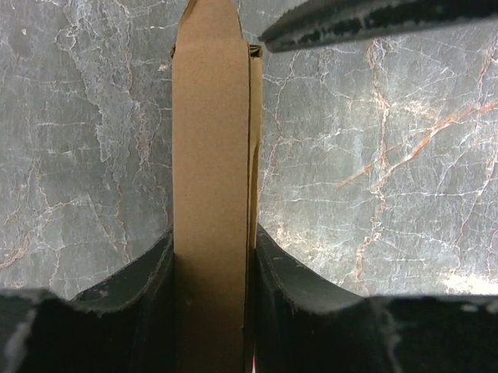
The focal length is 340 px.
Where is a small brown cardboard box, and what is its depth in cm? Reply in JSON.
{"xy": [218, 64], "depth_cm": 9.4}
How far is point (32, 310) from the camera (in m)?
0.032
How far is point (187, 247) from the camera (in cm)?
10.5
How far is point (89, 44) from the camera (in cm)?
17.3
